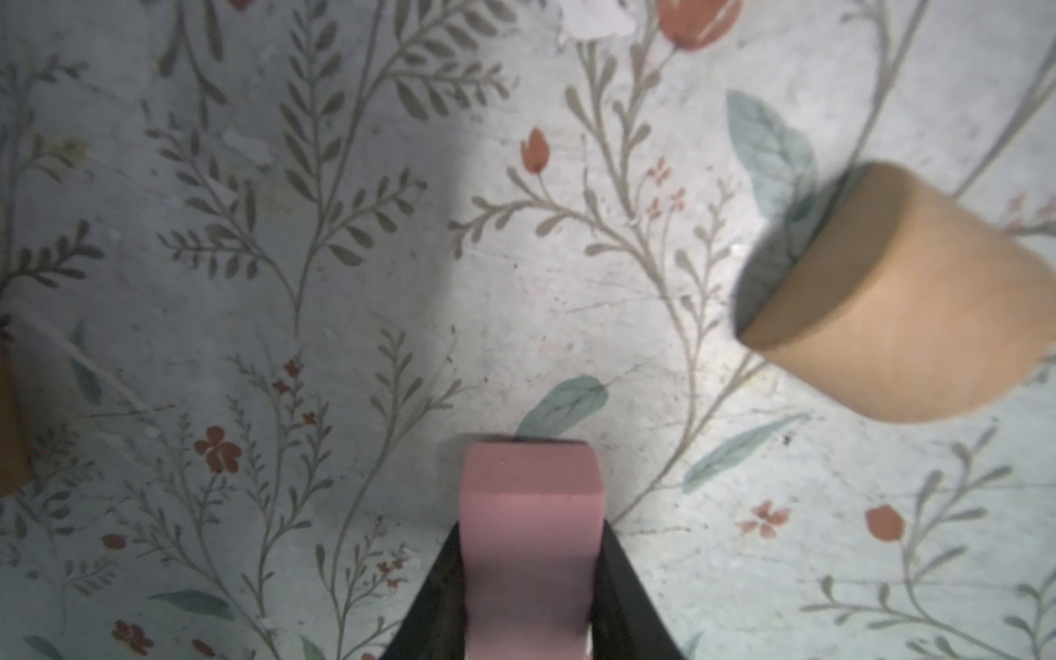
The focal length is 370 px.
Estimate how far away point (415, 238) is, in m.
0.076
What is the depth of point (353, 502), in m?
0.103
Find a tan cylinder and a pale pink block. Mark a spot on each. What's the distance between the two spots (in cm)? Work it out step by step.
Tan cylinder: at (907, 317), depth ≈ 5.5 cm
Pale pink block: at (533, 491), depth ≈ 7.4 cm
Offset across the image ≈ 6.4 cm
Depth offset = 7.4 − 5.5 = 1.9 cm
Distance = √(offset across the image² + depth offset²) = √(6.4² + 1.9²) = 6.7 cm
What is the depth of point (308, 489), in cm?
10.3
